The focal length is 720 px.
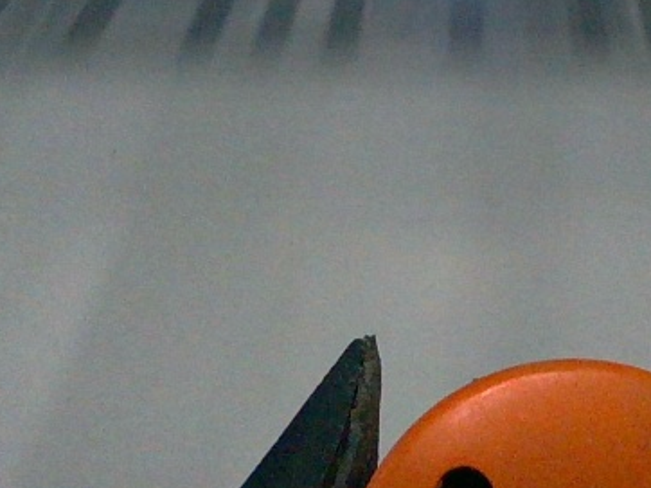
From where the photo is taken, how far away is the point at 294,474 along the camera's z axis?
0.07 m

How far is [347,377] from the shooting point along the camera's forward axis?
0.09 meters

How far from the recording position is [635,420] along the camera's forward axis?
70 millimetres

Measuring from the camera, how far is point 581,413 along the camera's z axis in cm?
7.1

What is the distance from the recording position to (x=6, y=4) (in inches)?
43.56

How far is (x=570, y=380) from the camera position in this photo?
7.3cm

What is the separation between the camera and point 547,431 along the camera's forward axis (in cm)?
7.1
